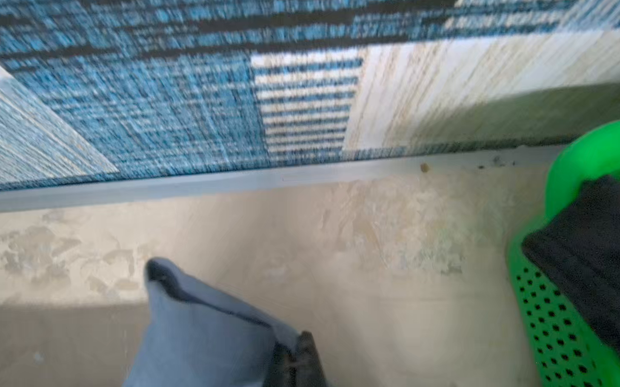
Q: How far off is the spot at (364, 25) from whoever took this picture (centimeters)? Don't use digits.
A: sixteen centimetres
Q: What's the z-distance of the spot at (518, 213) from the camera (centimeters)? Don't use digits.
A: twenty-five centimetres
Q: is the spot at (413, 139) further away than 10 centimetres from cam
Yes or no?
A: yes
Q: distance from camera to the spot at (64, 242) (centimeters)? Don't use digits.
A: twenty-three centimetres
Q: Is the spot at (563, 193) or is the spot at (337, 282) the farther one from the camera?
A: the spot at (337, 282)
Q: Where along the depth axis is the spot at (318, 117), counting from the camera (centimeters)? Don't use digits.
A: twenty-three centimetres
Q: Give me the direct distance from the spot at (413, 139) to the spot at (364, 25). [centimeters] Don't use digits.
A: thirteen centimetres
